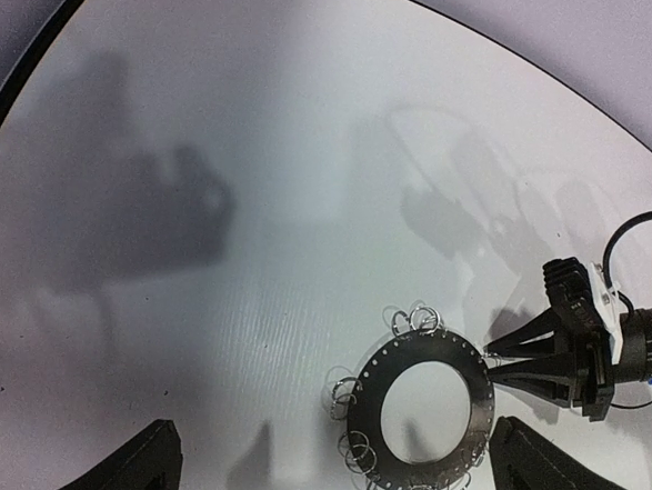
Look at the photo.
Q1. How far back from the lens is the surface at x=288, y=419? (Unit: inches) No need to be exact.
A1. 10

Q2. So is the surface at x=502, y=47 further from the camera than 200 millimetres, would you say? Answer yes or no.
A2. Yes.

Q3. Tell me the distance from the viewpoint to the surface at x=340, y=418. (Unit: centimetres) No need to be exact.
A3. 26

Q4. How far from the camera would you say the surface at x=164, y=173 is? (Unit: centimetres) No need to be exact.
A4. 27

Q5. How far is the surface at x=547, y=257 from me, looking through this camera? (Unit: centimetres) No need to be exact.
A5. 37

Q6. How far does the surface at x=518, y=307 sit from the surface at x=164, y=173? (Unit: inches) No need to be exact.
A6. 13

